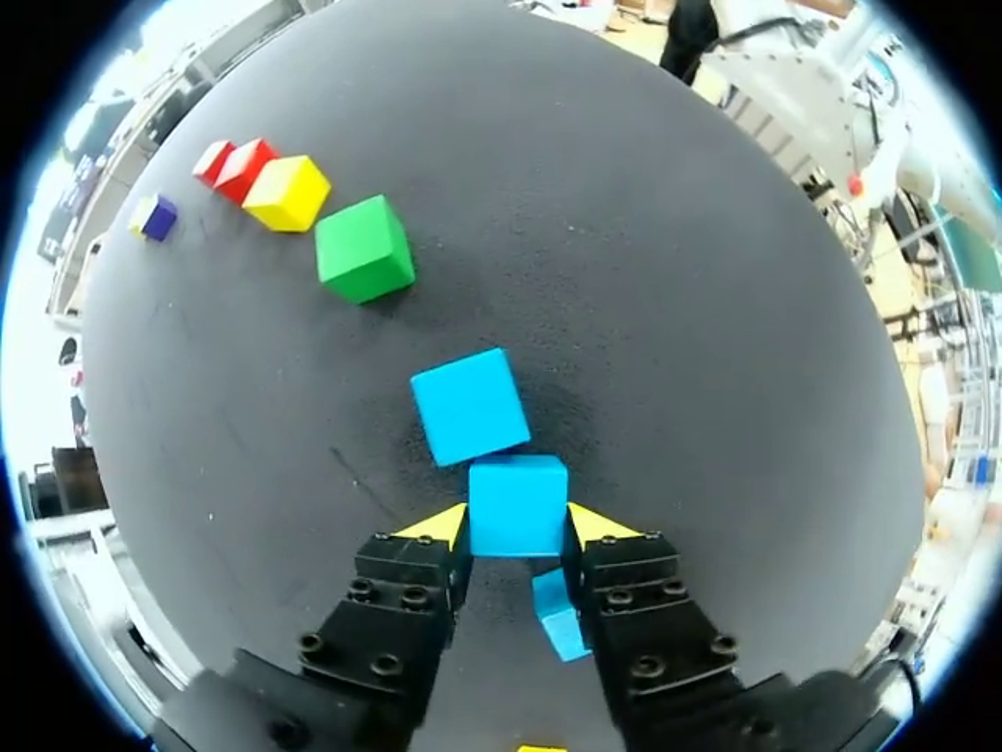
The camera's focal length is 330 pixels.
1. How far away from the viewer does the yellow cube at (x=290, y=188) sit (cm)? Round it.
The yellow cube at (x=290, y=188) sits about 11 centimetres away.
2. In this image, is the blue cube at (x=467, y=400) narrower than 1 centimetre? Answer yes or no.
No
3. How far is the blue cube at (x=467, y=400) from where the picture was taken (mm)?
Its depth is about 102 millimetres.
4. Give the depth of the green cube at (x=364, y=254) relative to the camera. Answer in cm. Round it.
Roughly 10 centimetres from the viewpoint.
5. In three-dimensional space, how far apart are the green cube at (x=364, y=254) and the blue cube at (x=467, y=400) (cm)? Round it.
I'd say 7 centimetres.
